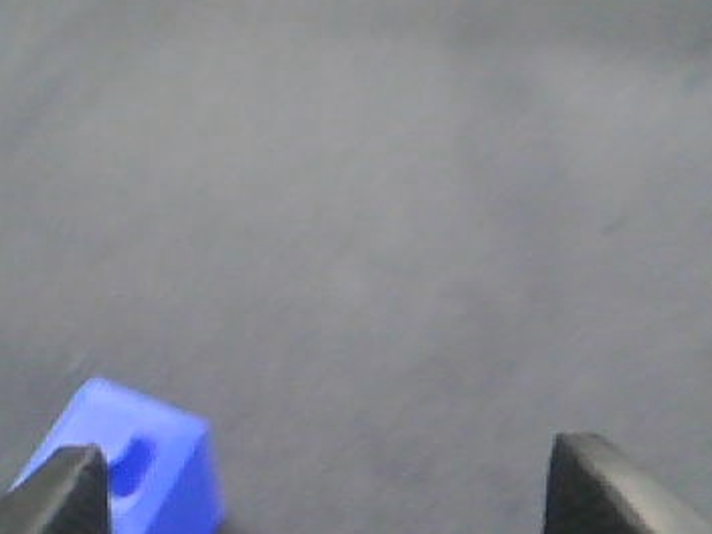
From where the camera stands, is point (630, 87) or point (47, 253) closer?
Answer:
Point (47, 253)
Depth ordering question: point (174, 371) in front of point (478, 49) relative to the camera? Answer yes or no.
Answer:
Yes
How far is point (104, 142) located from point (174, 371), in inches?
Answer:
5.7 in
